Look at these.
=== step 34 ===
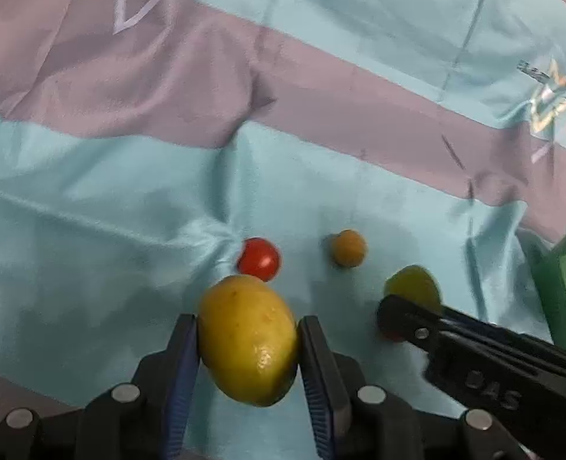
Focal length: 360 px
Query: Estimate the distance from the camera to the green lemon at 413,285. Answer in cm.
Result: The depth is 18.6 centimeters.
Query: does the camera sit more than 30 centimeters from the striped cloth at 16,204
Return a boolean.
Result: False
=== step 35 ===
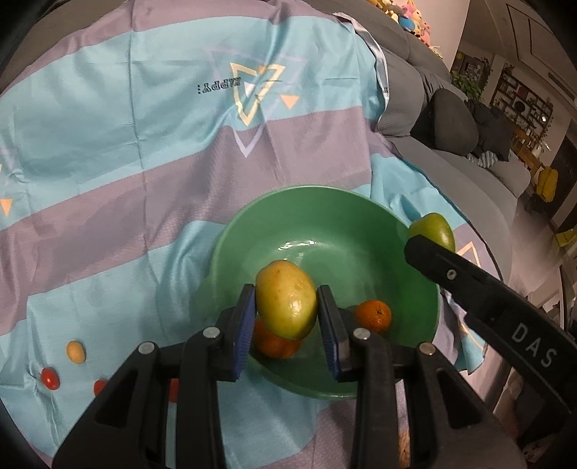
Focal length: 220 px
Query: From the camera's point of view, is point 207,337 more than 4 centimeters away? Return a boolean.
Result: True
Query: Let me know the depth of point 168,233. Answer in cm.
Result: Point 168,233 sits about 23.0 centimeters away.
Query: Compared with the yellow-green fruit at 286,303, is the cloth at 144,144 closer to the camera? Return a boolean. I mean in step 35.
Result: False
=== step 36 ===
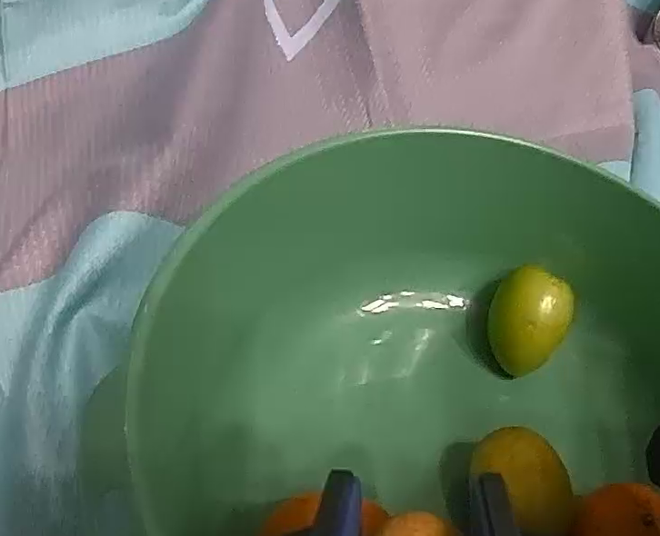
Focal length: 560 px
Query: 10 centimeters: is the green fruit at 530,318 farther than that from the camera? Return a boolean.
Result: True
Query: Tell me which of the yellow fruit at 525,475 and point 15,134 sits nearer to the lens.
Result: That would be the yellow fruit at 525,475.
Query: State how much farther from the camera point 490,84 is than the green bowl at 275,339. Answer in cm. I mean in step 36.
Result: 12.9 centimeters behind.
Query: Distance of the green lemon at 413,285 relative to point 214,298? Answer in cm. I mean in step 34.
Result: I get 11.9 centimeters.
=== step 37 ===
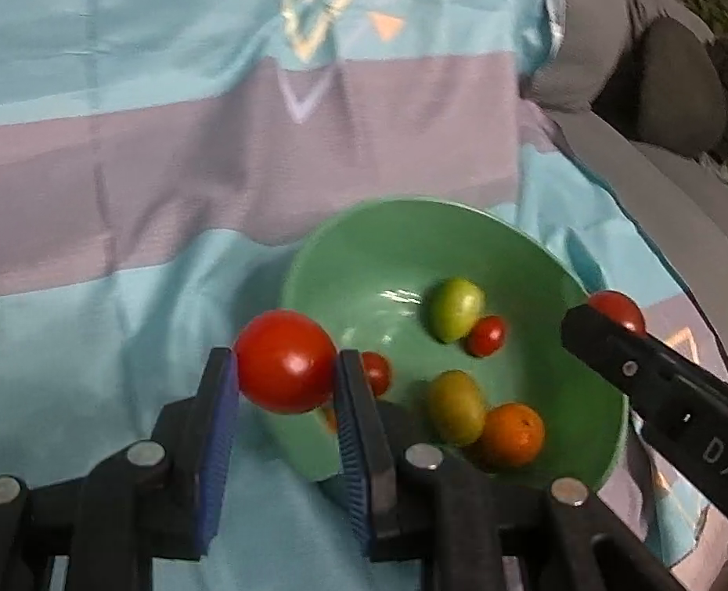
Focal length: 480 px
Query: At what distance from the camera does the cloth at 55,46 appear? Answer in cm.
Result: 27.2 centimeters, roughly.
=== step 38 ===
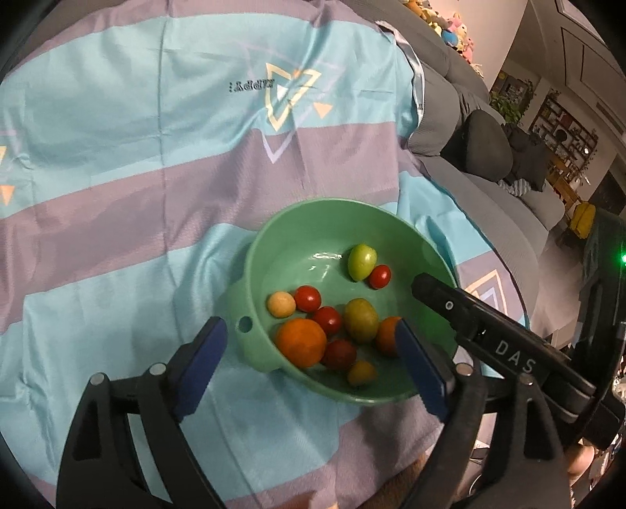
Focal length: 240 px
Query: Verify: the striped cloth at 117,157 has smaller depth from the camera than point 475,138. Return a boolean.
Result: True
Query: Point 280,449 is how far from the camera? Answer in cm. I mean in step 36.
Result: Estimated at 18.4 centimeters.
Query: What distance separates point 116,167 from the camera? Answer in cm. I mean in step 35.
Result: Point 116,167 sits about 26.4 centimeters away.
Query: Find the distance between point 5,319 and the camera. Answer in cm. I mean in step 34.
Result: 16.0 centimeters or so.
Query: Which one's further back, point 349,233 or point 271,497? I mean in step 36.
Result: The farther one is point 349,233.
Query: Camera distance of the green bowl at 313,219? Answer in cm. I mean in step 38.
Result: 25.7 centimeters, roughly.
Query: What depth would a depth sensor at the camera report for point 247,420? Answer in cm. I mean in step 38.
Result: Approximately 15.6 centimeters.
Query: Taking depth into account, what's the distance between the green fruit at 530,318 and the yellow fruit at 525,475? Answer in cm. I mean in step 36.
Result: I'd say 6.9 centimeters.
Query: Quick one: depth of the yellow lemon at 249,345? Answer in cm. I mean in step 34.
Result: Close to 10.0 centimeters.
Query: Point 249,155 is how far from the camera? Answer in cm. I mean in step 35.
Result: Around 34.6 centimeters.
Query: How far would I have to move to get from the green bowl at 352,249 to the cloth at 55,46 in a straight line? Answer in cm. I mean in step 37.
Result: My estimate is 27.5 centimeters.
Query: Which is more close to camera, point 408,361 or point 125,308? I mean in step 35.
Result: Point 408,361 is in front.
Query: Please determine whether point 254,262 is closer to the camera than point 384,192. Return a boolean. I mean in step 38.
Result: True
